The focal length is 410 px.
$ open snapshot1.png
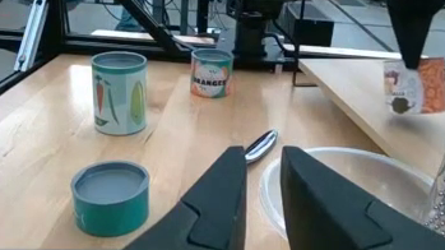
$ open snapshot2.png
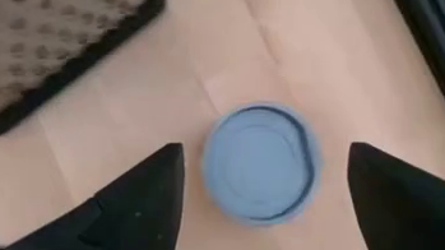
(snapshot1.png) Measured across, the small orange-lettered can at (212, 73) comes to 5.9 centimetres.
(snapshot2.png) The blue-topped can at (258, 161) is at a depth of 22.9 centimetres.
